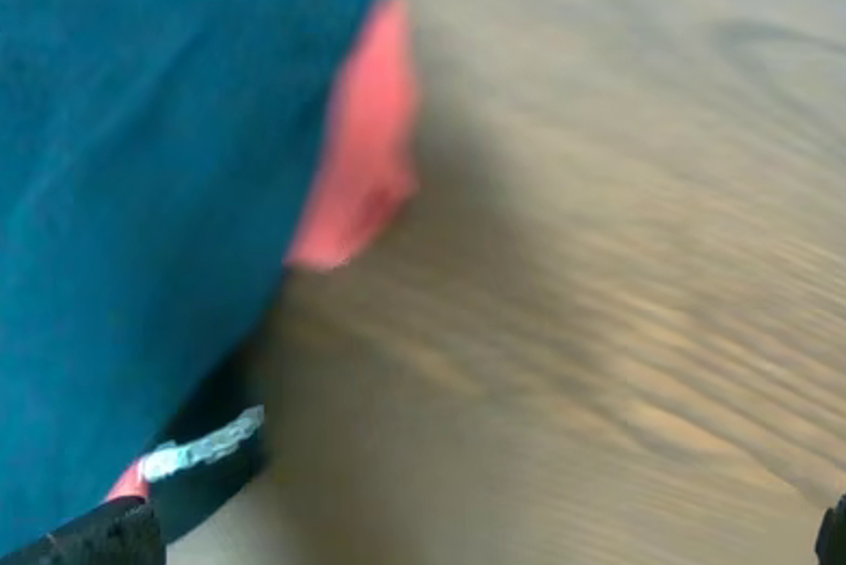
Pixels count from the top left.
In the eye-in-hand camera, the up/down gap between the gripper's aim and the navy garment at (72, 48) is 1.5 in up.
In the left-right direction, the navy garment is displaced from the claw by 5.8 in left.
